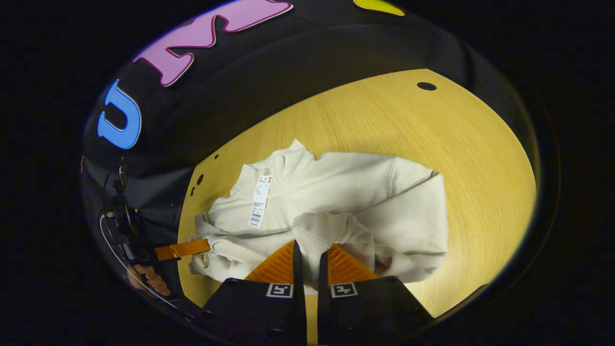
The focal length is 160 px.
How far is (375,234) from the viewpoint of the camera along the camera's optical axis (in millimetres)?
156

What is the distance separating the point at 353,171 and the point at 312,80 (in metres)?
0.30

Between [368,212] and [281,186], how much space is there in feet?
0.55

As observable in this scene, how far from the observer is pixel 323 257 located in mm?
106

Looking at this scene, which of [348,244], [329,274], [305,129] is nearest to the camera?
[329,274]

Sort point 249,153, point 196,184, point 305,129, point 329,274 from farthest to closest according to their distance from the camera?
point 196,184
point 249,153
point 305,129
point 329,274

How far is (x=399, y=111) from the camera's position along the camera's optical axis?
0.25m

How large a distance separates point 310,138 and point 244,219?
0.799 ft

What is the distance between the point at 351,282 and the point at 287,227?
18.2 cm

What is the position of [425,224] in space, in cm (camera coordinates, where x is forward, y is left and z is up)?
(12.6, -13.0, -5.9)

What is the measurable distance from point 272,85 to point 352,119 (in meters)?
0.22

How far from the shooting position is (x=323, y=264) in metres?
0.10

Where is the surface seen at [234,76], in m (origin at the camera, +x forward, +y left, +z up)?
(0.257, 0.174, 0.268)

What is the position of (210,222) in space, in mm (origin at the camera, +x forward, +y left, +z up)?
(339, 263, -139)

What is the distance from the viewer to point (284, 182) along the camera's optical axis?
0.940 feet

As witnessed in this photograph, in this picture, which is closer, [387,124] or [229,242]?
[229,242]

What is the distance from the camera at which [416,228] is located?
0.13m

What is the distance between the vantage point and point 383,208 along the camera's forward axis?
16.4 centimetres

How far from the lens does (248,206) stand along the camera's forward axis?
0.995 feet

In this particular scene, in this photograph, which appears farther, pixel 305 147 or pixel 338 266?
pixel 305 147

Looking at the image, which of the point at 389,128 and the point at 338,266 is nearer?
the point at 338,266

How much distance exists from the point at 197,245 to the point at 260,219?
14.4cm

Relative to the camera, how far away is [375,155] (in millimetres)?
220
